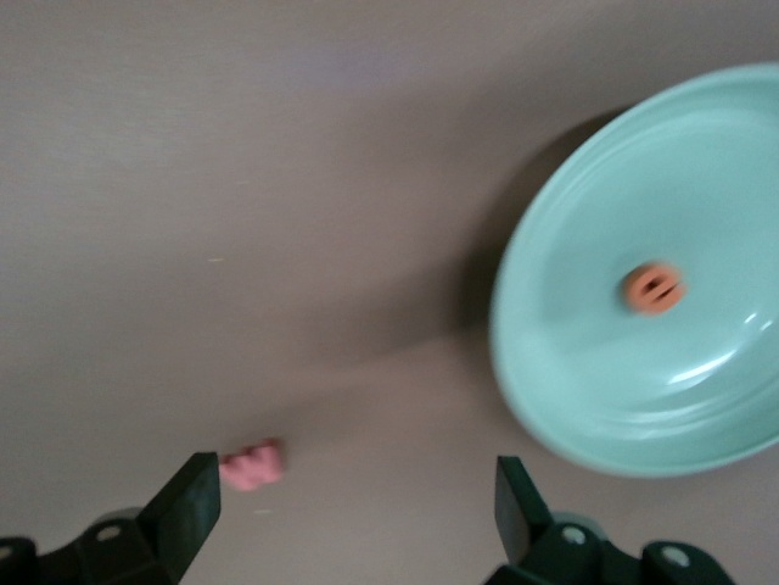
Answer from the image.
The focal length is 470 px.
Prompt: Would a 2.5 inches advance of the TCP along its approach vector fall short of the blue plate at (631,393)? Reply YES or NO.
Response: YES

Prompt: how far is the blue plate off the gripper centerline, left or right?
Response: right: 5.6 inches

